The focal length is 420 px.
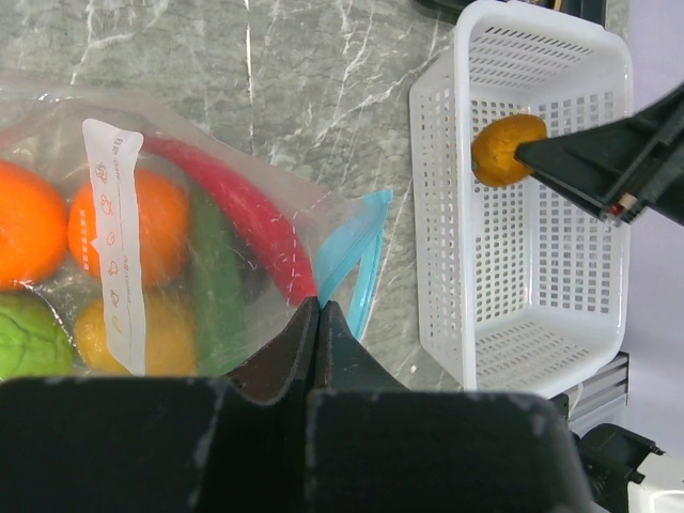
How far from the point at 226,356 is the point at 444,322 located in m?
0.20

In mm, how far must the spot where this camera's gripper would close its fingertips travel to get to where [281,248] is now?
118

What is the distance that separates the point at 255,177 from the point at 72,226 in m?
0.14

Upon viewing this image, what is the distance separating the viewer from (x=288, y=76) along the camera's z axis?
0.35 metres

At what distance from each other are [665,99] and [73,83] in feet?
1.31

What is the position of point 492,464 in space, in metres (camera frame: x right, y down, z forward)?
(0.011, 0.015, 0.030)

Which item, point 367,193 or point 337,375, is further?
point 367,193

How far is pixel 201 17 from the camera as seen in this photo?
30.9 centimetres

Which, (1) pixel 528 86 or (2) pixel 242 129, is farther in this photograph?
(1) pixel 528 86

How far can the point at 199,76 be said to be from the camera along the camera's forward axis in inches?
12.32

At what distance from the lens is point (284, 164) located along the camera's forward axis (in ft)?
1.17

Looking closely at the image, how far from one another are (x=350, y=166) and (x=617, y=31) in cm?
52.4

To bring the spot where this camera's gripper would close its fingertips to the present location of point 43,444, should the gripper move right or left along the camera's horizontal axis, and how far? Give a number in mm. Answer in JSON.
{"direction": "left", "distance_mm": 16}

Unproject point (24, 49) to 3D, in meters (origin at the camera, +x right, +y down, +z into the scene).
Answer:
(-0.197, -0.131, 0.258)

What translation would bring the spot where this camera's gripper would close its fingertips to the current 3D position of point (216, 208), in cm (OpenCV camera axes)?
(-6.8, -4.8, 10.0)

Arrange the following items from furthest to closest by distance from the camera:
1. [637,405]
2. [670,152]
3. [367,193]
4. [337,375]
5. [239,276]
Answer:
[637,405]
[367,193]
[670,152]
[239,276]
[337,375]

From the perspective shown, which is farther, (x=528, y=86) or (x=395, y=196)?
(x=528, y=86)

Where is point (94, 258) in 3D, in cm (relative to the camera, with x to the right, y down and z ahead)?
(-14.1, -0.1, 23.8)

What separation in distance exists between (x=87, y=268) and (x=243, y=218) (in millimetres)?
95

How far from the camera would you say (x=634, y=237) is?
68.0 cm

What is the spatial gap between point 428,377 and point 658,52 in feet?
2.00

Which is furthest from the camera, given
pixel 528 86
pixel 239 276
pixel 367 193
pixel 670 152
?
pixel 528 86

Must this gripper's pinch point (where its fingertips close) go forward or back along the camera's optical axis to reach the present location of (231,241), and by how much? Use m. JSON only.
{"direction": "forward", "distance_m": 0.103}

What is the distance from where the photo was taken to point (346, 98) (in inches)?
14.98

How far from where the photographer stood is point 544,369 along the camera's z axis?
44.1 cm

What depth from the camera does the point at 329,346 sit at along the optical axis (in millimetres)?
98

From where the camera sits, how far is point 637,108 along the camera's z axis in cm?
65.8
